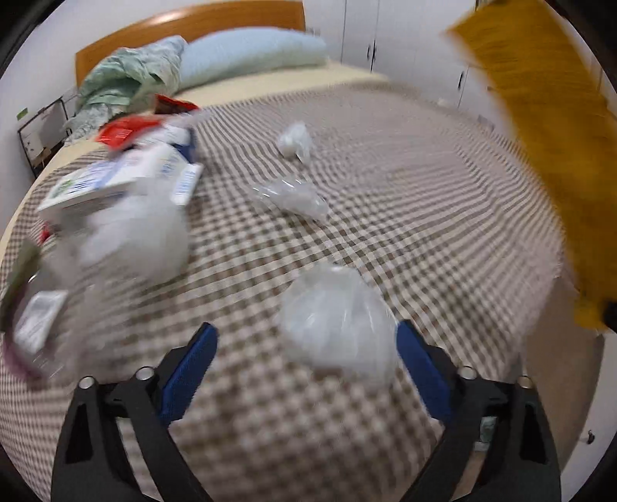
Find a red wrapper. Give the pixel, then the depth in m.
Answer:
(122, 131), 0.171 m

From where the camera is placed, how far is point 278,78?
748 mm

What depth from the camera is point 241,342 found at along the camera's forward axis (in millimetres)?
152

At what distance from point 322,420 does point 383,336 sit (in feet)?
0.22

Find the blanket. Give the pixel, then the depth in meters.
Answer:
(423, 192), 0.276 meters

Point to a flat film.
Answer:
(294, 197)

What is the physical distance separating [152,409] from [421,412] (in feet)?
0.52

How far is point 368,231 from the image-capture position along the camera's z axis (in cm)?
22.4

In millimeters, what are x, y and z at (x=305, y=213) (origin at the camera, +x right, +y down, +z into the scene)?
(0, -47, 233)

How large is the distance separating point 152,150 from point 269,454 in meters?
0.27

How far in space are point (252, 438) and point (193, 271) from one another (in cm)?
13.7

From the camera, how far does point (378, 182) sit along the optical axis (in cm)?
28.1

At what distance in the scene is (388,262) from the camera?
0.661 feet

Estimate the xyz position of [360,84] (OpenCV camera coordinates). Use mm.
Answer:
(195, -625, 664)

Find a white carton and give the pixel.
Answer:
(116, 181)

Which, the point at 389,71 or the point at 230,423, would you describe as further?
the point at 389,71

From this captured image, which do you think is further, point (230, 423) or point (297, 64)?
point (297, 64)

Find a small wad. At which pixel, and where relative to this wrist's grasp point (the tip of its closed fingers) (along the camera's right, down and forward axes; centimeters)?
[294,141], offset (-1.6, -20.4, 17.9)

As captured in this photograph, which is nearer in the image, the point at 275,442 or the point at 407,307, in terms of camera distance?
the point at 275,442

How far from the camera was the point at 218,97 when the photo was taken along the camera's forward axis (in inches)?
22.76

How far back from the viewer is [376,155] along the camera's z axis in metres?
0.33

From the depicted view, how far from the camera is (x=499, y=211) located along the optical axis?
0.899ft
